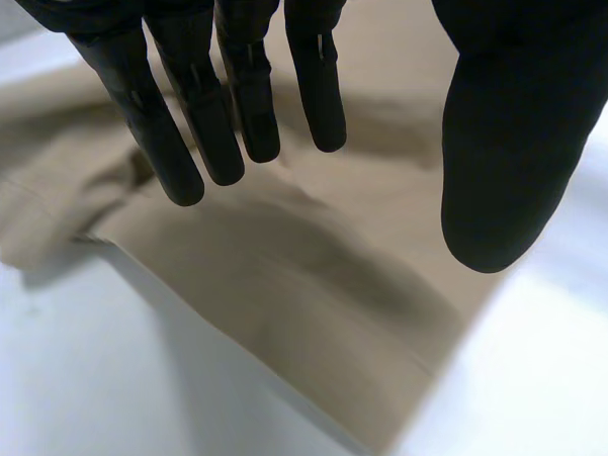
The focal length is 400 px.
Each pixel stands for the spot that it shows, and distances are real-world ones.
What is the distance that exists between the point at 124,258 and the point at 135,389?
75mm

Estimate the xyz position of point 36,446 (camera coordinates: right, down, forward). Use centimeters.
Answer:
(-11.2, 9.2, 16.5)

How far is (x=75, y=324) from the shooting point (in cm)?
19.9

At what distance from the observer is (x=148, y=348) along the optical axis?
0.620 feet

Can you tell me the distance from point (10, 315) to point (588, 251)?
0.30 m

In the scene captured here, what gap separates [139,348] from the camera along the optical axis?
0.19 m

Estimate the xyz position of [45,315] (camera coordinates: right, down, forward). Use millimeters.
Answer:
(-133, 45, 203)

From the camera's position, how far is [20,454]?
16.4 centimetres

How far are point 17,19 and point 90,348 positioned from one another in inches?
25.20

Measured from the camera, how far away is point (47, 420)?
17.1 cm

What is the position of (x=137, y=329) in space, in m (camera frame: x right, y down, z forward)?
(-0.082, 0.050, 0.196)

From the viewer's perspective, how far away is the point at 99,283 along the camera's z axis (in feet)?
0.70

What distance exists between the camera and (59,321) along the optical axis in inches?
7.89

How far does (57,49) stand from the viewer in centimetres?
53.3

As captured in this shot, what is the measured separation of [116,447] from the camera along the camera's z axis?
16.4 centimetres
